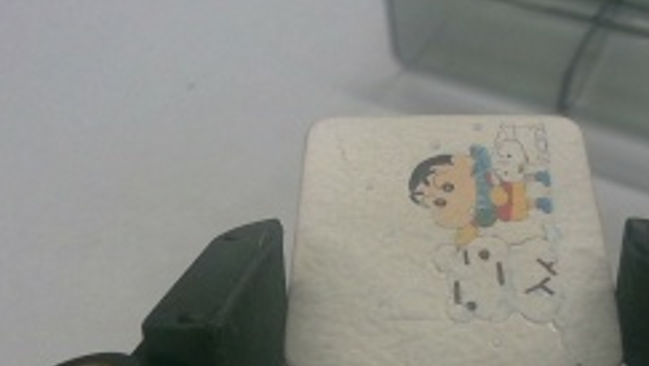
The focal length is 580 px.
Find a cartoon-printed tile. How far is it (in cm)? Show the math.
Position in the image: (455, 249)
Edges: (295, 247), (604, 247)
Size in the image = 604 - 295 = 309 px
Actual size ≈ 5.1 cm
Depth = focal length × actual size / size in the image = 580 × 5.1 / 309 = 9.6 cm
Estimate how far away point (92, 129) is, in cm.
20.9
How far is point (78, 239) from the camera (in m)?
0.18
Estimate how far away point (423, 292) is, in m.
0.09
